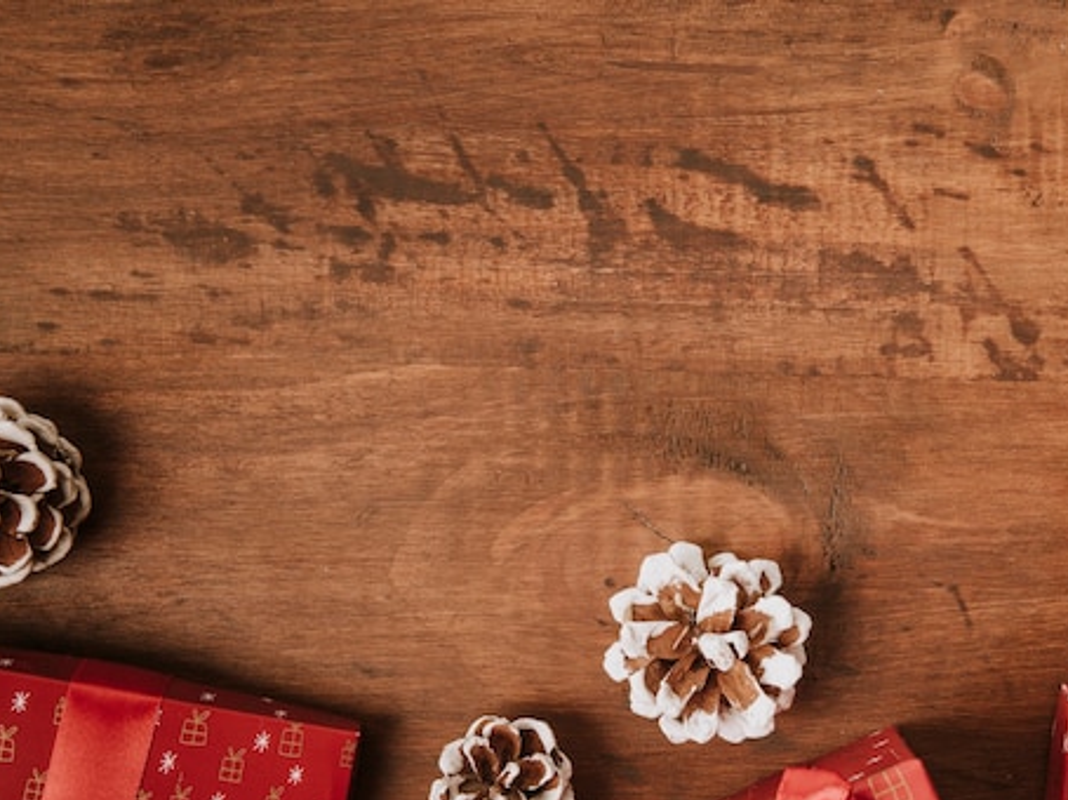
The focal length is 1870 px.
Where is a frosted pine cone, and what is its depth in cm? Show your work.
Position in the image: (706, 645)
Edge pixels: (641, 577), (775, 714)
Size in pixels = √((775 − 641)² + (714 − 577)²) = 192 px
Real size ≈ 4.9 cm
Depth = focal length × real size / size in pixels = 1870 × 4.9 / 192 = 47.7 cm
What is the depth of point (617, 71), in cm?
50.3
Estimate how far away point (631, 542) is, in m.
0.51
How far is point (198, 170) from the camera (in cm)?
50.4
